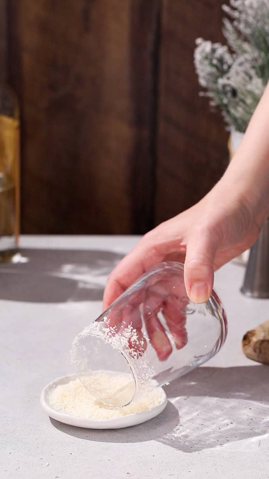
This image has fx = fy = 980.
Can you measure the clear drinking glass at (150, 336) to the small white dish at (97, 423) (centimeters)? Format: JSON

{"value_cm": 8.2}

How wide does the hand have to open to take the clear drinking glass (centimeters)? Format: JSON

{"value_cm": 7.9}

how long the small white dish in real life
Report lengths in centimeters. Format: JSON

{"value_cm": 9.0}

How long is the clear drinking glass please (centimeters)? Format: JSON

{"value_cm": 12.8}

